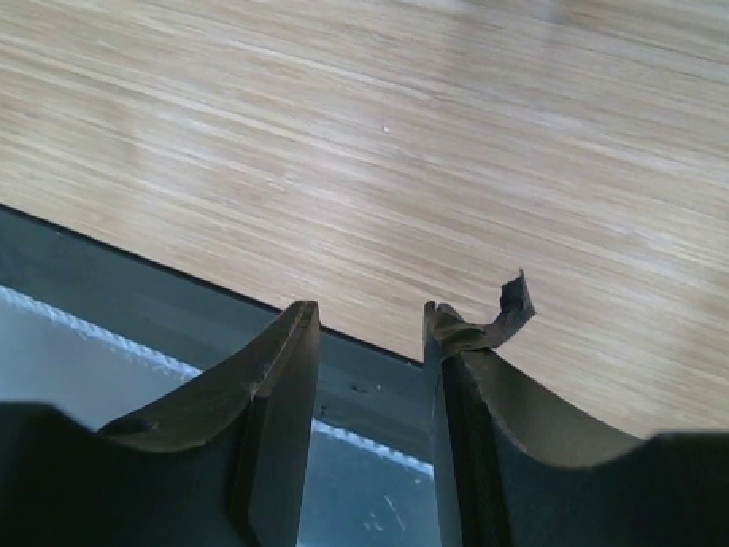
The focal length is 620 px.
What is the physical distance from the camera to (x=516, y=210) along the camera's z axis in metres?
0.226

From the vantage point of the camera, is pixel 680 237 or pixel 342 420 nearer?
pixel 680 237

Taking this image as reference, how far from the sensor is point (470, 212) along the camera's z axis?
23.6cm

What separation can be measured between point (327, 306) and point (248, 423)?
0.821ft

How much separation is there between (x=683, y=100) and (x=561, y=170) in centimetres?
4.5

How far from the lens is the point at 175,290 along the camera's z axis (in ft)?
1.242

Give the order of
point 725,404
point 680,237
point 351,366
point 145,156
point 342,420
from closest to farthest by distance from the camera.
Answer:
point 680,237 < point 725,404 < point 145,156 < point 351,366 < point 342,420

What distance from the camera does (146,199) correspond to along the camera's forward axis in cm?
32.1

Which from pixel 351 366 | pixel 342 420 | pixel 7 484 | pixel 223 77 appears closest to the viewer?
pixel 7 484

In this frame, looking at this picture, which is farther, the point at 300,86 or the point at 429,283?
the point at 429,283

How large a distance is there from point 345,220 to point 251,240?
63 millimetres

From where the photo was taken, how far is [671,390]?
0.883ft

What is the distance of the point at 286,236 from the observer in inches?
11.62

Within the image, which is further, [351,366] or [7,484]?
[351,366]

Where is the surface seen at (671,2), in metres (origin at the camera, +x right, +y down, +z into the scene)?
(0.079, -0.069, 0.152)

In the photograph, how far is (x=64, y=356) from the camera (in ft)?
1.802

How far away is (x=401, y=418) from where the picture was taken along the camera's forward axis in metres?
0.384

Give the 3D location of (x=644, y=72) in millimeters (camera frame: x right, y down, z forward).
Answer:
(79, -56, 169)

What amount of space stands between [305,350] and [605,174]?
13.0 centimetres

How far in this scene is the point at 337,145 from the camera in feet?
0.779

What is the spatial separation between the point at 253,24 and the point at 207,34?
0.022 m

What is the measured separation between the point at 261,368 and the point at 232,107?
0.559 ft

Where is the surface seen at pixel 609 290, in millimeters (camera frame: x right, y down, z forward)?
(94, 6, 238)
